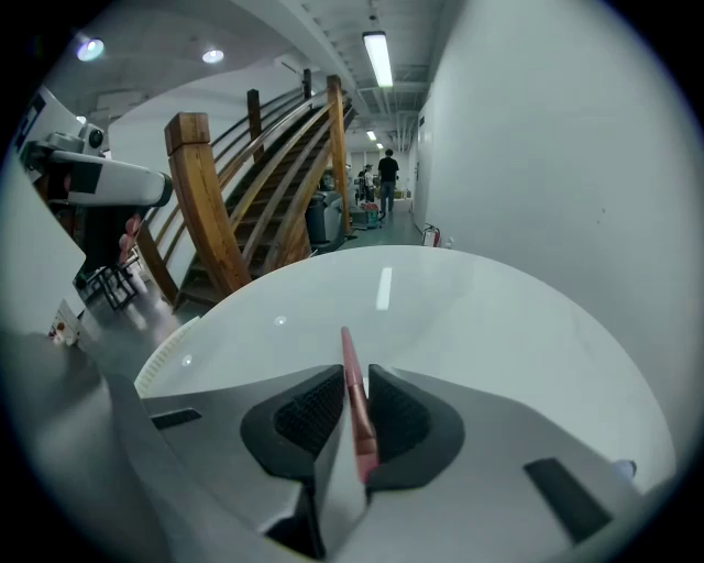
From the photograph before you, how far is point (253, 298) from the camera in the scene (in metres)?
0.196

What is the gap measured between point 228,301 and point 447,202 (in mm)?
1670

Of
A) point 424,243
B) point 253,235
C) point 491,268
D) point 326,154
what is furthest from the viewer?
point 326,154

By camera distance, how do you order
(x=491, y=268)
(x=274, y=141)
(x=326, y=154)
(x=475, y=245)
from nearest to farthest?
(x=491, y=268)
(x=475, y=245)
(x=326, y=154)
(x=274, y=141)

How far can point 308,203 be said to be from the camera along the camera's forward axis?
5.713ft

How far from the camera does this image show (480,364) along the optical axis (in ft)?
0.368

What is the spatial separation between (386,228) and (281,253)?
2.303 m

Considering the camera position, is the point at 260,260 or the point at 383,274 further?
the point at 260,260

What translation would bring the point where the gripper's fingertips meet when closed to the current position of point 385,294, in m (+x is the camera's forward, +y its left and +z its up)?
(0.085, -0.038, 0.045)

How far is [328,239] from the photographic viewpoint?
2.094m

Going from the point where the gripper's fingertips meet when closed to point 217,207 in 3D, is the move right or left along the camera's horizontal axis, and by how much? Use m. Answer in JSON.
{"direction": "left", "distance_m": 0.653}

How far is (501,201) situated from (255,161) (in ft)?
11.257

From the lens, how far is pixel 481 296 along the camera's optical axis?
0.177 metres

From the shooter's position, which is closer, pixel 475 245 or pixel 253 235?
pixel 475 245

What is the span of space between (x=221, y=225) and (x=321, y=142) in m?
2.044

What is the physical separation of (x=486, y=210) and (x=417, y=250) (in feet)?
2.349

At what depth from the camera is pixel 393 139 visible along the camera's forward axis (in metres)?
3.858

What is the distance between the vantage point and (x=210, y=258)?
65.3cm

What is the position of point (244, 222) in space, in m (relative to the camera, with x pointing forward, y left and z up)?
(1.429, 1.142, 0.653)

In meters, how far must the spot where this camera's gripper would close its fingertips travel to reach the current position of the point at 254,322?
0.119

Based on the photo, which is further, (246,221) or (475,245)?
(246,221)

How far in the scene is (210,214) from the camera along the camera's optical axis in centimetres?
57.8

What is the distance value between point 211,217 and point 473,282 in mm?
963

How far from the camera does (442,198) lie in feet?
4.769

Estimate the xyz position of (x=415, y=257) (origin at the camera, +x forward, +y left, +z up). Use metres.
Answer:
(0.260, -0.092, 0.048)

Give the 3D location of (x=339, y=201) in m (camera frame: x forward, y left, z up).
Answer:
(2.084, 0.256, 1.150)
